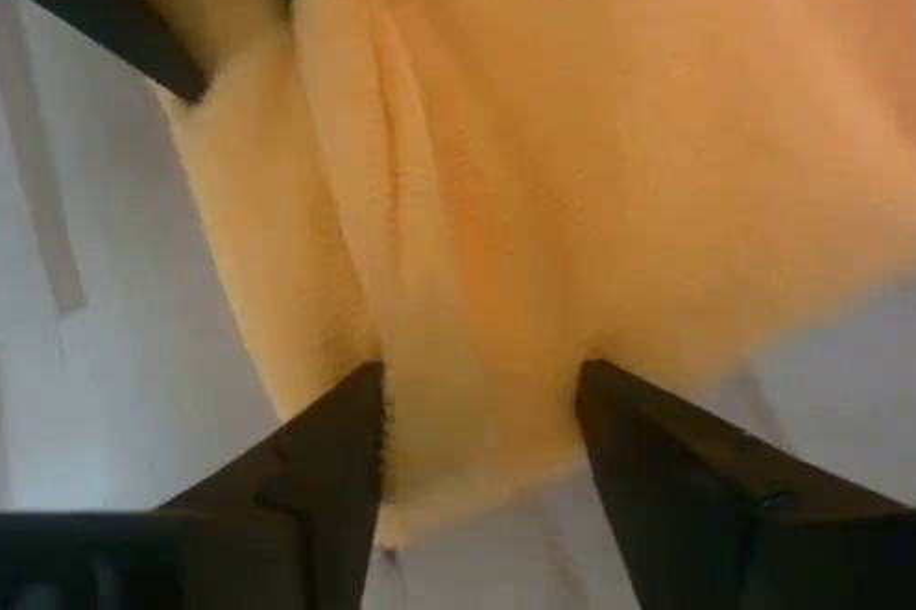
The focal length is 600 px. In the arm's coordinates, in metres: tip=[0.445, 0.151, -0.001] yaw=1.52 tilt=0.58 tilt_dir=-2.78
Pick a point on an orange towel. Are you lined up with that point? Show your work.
Orange towel: at (558, 156)
Where the gripper would land: (491, 381)
Offset right in the image: about 0.014 m
Offset up in the image: about 0.045 m
Image right, in the arm's axes = (cos(yaw), sin(yaw)) = (cos(1.52), sin(1.52)) = (0.051, 0.999)
Image up, in the arm's axes = (-sin(yaw), cos(yaw)) = (-0.999, 0.051)
Move = offset right * image right + offset up * image up = 0.014 * (0.051, 0.999) + 0.045 * (-0.999, 0.051) = (-0.044, 0.016) m
New position = tip + move = (0.445, 0.151) + (-0.044, 0.016) = (0.401, 0.167) m
Distance to move = sqrt((-0.044)^2 + 0.016^2) = 0.047 m
Lined up (within 0.02 m)? 0.047 >= 0.02, so no
